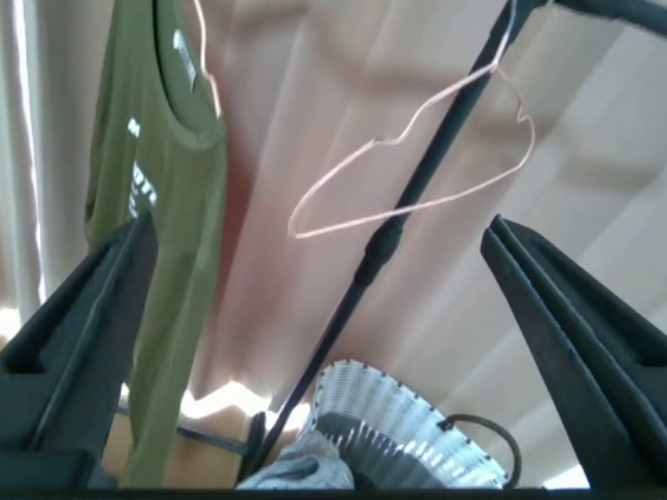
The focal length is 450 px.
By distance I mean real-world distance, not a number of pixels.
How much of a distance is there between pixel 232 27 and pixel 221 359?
83.1 centimetres

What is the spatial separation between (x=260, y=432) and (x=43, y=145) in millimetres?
834

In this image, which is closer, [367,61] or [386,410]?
[367,61]

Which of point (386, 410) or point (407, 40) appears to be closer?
point (407, 40)

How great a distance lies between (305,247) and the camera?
888mm

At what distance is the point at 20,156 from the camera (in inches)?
28.07

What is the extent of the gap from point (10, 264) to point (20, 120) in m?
0.37

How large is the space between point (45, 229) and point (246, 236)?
400 mm

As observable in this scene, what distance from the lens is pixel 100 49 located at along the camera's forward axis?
0.60m

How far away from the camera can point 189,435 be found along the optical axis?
105.1 centimetres

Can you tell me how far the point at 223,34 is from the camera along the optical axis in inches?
23.61

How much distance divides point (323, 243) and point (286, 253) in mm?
76

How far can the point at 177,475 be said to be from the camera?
3.232ft

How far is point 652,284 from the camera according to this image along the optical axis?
89.5 centimetres

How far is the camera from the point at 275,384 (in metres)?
1.22

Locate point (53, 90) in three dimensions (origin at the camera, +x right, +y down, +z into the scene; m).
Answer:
(-0.421, -0.241, 0.633)

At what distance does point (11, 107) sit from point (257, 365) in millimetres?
809

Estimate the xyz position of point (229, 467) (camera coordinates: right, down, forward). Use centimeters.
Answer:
(-24.5, 51.7, 104.1)

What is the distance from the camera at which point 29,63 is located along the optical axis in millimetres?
607

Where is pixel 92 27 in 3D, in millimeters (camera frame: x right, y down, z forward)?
(-327, -304, 574)
